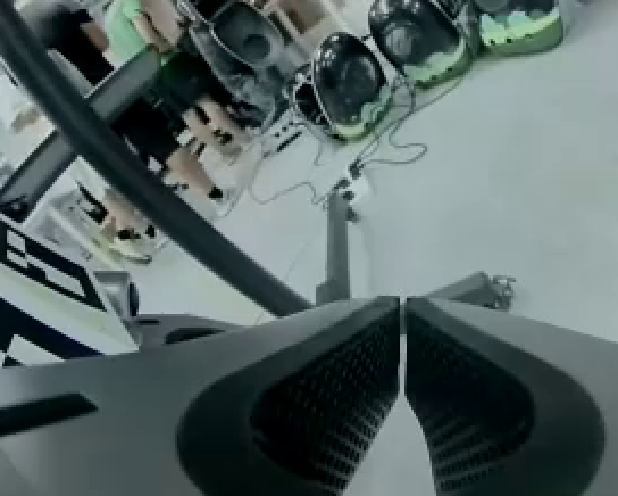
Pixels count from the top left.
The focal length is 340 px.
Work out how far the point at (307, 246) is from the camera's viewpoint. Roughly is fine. Roughly 109 cm.
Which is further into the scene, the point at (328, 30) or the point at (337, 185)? The point at (328, 30).
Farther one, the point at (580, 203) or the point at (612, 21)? The point at (612, 21).
